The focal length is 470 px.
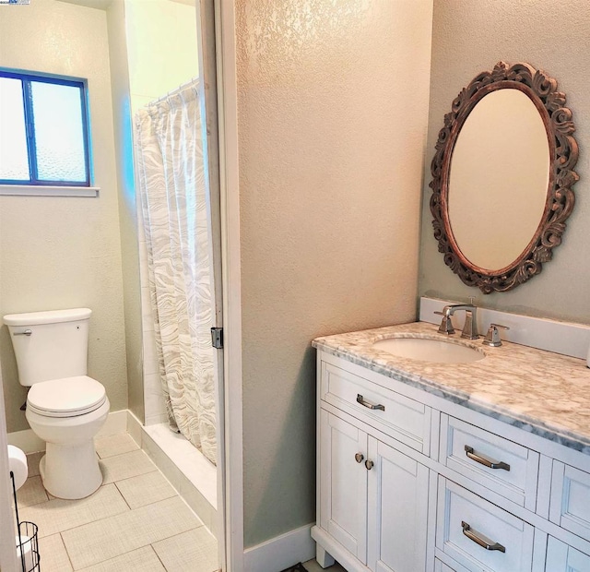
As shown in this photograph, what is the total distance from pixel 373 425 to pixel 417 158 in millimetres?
1122

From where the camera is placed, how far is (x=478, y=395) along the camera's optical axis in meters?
1.16

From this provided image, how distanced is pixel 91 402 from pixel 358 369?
138cm

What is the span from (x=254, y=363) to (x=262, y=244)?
16.6 inches

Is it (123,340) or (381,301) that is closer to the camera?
(381,301)

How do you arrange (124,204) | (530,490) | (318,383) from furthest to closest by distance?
(124,204)
(318,383)
(530,490)

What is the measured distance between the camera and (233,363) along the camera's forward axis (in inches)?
63.6

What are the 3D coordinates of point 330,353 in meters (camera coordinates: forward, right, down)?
(1.67, 0.13, 0.24)

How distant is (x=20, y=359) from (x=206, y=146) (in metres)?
1.74

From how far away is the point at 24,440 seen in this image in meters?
2.66

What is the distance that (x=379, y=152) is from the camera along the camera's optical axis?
1850mm

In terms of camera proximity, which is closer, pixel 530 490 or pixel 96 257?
pixel 530 490

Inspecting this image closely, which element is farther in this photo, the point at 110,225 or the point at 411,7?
the point at 110,225

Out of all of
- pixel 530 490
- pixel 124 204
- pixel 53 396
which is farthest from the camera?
pixel 124 204

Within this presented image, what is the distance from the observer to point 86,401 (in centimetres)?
222

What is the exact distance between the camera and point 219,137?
151 cm

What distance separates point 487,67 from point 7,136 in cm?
243

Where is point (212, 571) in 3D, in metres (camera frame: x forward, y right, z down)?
(1.77, -0.31, 1.08)

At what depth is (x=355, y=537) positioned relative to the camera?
1609 millimetres

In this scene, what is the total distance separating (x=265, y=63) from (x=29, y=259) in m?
1.82

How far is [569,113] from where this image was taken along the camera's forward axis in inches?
58.3

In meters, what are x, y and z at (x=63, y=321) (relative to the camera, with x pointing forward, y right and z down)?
(2.56, -1.27, 0.19)

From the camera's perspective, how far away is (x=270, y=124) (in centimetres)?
159
